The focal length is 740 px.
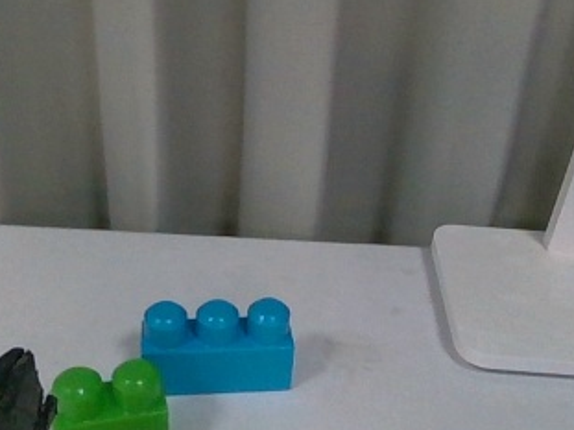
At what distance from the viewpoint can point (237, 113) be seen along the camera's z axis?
2.191 feet

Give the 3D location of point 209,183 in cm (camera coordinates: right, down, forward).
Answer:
(-7.4, -3.0, 70.6)

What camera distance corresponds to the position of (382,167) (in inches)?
27.24

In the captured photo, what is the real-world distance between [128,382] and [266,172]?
29.9cm

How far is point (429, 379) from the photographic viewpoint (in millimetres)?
508

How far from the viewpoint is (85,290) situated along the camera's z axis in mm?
573

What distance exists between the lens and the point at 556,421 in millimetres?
483

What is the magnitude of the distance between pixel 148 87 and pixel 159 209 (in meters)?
0.12

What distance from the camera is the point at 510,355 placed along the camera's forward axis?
51.0 cm

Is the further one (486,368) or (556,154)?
(556,154)

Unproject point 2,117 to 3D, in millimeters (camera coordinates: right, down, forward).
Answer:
(-252, -86, 648)

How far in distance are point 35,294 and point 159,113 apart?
186mm

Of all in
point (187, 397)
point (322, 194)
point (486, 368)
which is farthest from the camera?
point (322, 194)

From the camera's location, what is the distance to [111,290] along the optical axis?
0.58 meters

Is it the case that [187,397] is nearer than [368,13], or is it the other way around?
[187,397]

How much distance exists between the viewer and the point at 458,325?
0.53 metres

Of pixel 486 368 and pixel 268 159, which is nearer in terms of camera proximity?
pixel 486 368

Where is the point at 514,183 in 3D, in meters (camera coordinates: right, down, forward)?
(0.212, -0.029, 0.696)

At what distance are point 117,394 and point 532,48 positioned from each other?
433 mm

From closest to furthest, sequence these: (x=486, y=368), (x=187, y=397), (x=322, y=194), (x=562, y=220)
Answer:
(x=187, y=397) < (x=486, y=368) < (x=562, y=220) < (x=322, y=194)

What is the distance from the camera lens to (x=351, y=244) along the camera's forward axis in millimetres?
663

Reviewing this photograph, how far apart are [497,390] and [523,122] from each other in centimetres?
26.2

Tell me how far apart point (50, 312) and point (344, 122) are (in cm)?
29.5
